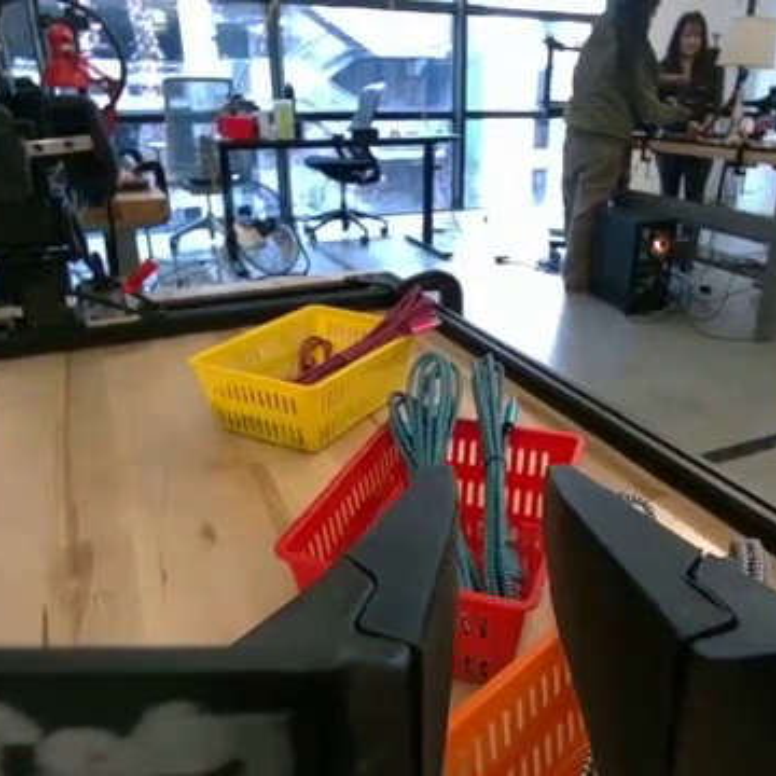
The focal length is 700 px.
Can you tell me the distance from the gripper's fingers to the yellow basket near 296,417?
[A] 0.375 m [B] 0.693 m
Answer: A
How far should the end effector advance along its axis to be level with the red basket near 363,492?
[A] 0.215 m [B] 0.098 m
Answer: A
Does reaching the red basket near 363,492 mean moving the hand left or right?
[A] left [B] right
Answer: A
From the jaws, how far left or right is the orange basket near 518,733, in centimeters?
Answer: 1.2 cm to the right.
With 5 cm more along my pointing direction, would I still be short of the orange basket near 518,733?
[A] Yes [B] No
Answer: A
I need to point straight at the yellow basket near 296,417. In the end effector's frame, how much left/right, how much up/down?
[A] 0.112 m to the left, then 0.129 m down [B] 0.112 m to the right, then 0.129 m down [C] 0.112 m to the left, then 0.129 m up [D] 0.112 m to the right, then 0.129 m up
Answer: A
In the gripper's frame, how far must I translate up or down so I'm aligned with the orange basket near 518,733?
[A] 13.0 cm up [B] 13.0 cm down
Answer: B
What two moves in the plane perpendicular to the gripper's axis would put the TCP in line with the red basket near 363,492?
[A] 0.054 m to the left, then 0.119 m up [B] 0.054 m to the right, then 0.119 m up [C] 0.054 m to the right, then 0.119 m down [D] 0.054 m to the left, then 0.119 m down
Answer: D
